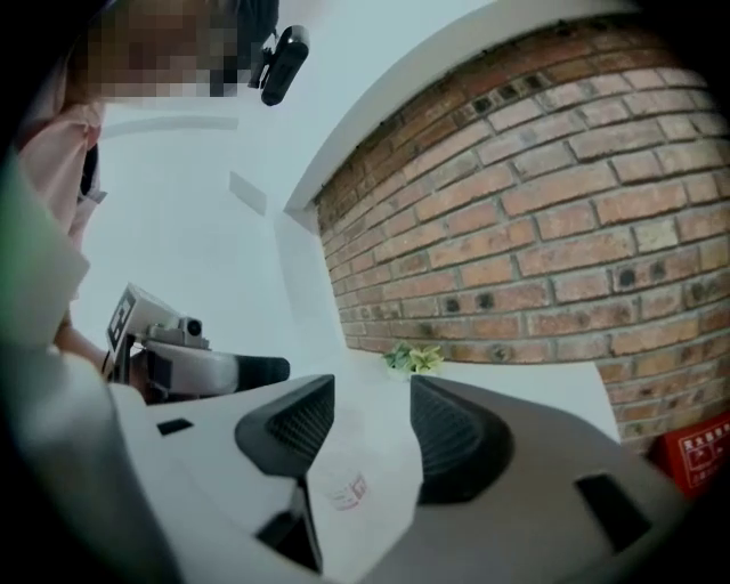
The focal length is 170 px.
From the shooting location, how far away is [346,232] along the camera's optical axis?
625mm

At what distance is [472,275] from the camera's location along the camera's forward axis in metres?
0.34

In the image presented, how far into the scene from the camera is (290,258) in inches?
26.64

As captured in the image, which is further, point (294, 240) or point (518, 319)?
point (294, 240)

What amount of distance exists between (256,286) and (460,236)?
2.588ft

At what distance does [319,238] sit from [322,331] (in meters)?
0.42

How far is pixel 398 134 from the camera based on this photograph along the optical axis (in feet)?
1.27

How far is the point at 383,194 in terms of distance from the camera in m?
0.47

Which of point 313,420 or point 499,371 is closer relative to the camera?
point 313,420

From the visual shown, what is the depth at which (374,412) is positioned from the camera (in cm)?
29.8

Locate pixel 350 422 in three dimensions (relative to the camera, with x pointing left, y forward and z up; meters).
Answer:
(0.039, 0.281, -0.254)

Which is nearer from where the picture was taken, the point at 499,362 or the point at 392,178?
the point at 499,362

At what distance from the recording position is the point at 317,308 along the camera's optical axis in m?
0.71

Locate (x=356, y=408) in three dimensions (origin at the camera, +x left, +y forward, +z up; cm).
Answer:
(3.0, 32.0, -25.1)

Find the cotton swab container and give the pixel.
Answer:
(349, 487)

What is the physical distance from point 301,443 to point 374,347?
0.57 meters

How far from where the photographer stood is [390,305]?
1.726ft

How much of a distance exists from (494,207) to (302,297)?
0.69 metres
